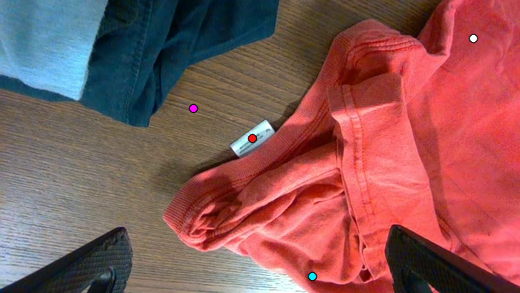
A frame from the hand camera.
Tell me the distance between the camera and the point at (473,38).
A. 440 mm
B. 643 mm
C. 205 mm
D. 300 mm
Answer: C.
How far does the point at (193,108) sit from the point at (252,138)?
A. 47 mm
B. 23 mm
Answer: A.
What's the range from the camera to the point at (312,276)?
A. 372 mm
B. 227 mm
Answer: B.
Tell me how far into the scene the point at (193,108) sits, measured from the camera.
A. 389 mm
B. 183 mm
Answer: B.
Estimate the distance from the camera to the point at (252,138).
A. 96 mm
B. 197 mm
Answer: B.
